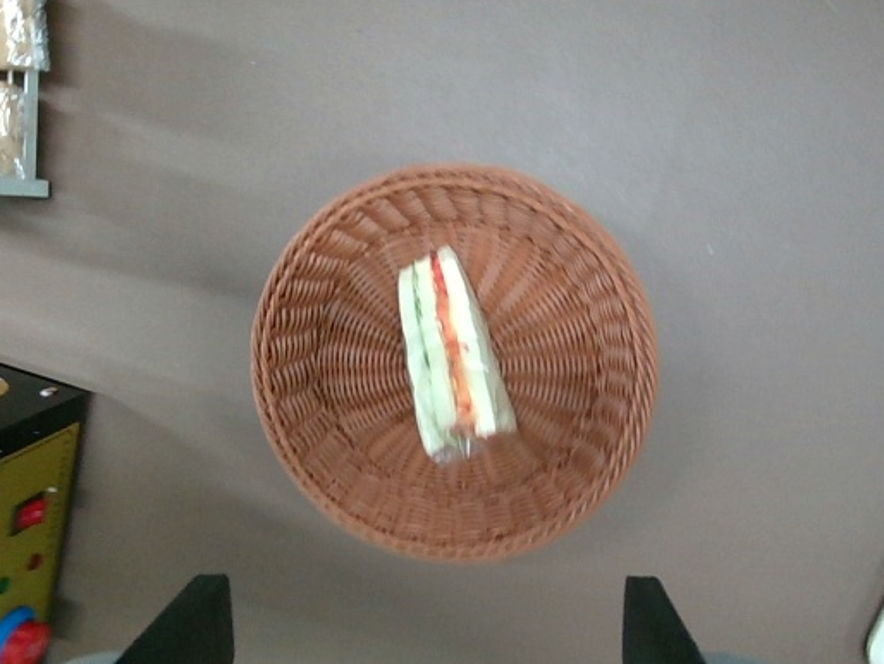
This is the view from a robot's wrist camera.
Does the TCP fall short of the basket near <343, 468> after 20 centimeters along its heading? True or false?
true
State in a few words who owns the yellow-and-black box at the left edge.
Can't tell from the photo.
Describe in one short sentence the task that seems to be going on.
A robot or hand-held gripper seems to be picking up or placing a wrapped sandwich.
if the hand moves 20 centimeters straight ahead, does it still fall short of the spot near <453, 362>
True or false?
true
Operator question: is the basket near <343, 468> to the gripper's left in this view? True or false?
true
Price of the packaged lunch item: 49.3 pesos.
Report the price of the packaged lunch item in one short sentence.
The packaged lunch item costs 49.3 pesos.
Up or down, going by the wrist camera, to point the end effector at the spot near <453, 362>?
up
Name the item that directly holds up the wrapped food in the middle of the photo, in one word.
Basket
